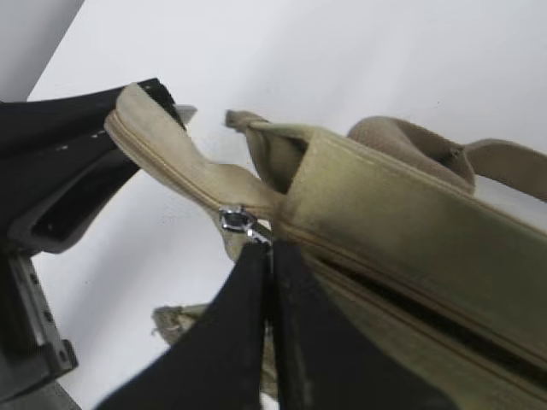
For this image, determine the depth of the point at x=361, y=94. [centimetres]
~35.7 cm
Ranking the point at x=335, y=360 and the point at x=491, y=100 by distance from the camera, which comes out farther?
the point at x=491, y=100
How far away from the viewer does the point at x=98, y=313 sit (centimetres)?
~43.0 cm
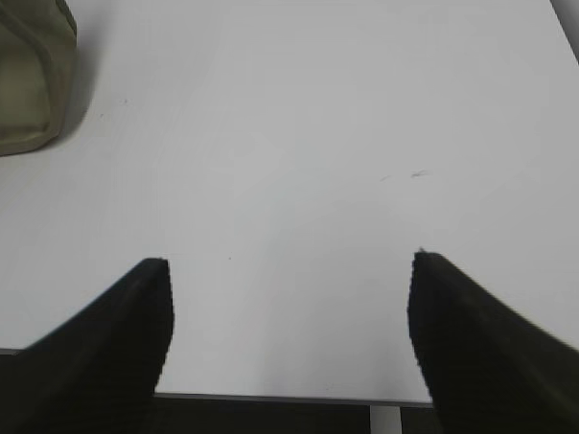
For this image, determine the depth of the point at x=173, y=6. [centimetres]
~49.3 cm
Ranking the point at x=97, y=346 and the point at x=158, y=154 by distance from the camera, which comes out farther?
the point at x=158, y=154
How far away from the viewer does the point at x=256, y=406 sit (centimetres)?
~30.4 cm
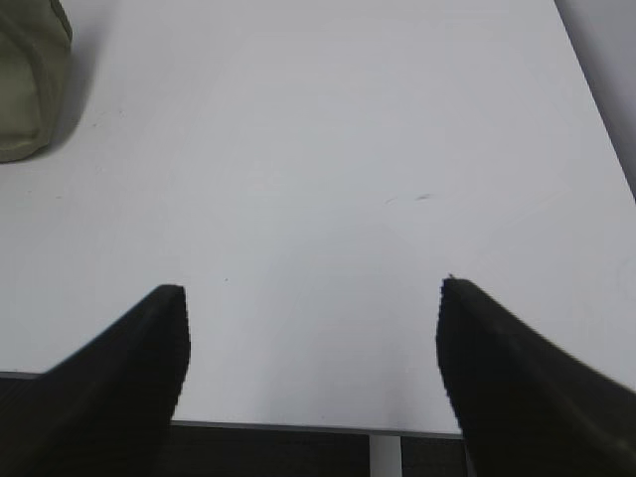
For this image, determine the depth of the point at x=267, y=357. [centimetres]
~29.4 cm
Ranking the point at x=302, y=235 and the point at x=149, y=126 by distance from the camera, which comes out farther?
the point at x=149, y=126
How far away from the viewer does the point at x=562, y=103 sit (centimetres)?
~41.9 cm
